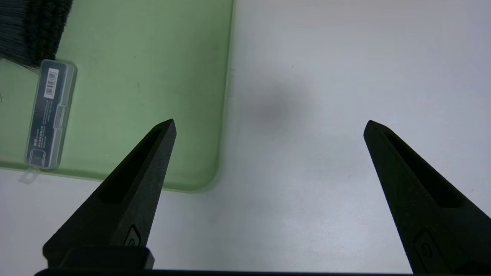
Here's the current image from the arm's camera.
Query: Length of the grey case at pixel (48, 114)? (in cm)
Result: roughly 12.7 cm
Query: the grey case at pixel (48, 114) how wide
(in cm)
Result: roughly 3.9 cm
